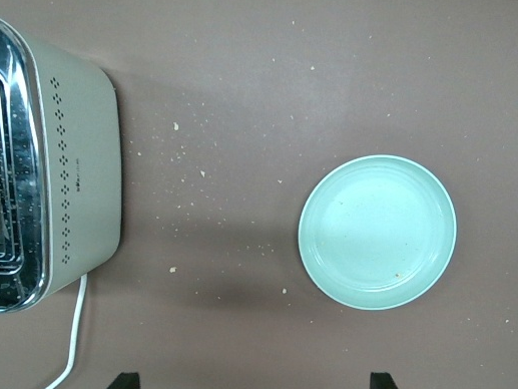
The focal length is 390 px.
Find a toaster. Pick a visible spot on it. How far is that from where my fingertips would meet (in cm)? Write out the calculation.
Where the fingertips would meet: at (256, 380), depth ~ 16.4 cm
Toaster: at (68, 168), depth ~ 35.5 cm
Ahead = object depth - fingertip depth = 35.5 - 16.4 = 19.1 cm
Right of the fingertips ~ -18.5 cm
Down from the fingertips ~ -12.2 cm
Distance = sqrt(ahead**2 + right**2 + down**2) = sqrt(19.1**2 + (-18.5)**2 + (-12.2)**2) = 29.3 cm
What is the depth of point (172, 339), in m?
0.542
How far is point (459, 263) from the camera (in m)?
0.521
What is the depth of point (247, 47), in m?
0.465
